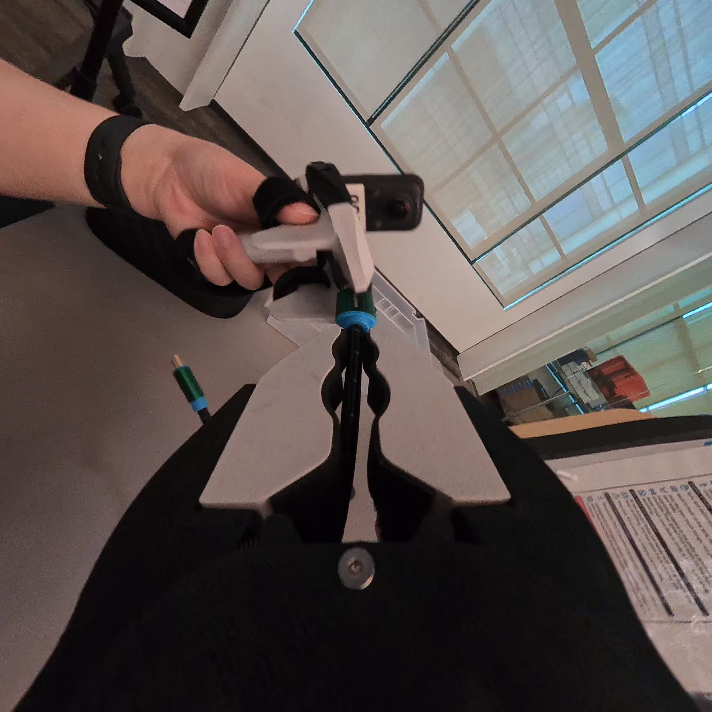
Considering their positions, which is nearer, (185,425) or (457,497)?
(457,497)

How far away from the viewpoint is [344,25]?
6.634 feet

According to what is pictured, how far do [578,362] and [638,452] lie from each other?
350.6cm

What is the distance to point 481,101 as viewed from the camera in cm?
225.6

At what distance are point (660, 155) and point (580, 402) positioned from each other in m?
2.318

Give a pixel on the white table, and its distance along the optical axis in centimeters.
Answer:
(70, 382), 24.8 centimeters

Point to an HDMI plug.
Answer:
(354, 308)

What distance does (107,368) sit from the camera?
27.3 centimetres

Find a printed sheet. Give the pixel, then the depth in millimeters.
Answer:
(651, 543), 334 millimeters

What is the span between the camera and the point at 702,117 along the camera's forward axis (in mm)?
2246

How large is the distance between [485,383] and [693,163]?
2534mm

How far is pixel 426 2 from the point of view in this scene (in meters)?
1.941

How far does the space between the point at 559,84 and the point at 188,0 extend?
268.8cm

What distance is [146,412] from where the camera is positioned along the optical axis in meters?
0.278

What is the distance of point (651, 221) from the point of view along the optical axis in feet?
8.877

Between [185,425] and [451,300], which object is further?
[451,300]

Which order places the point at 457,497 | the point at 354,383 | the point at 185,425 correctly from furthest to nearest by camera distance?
the point at 185,425 > the point at 354,383 > the point at 457,497

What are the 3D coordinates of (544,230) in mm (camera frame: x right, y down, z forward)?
(1750, -1170, 2842)

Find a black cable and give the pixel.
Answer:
(350, 386)

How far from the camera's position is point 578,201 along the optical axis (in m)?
2.670

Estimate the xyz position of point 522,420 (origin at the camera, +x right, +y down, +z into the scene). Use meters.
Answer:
(1.945, 0.749, 3.610)
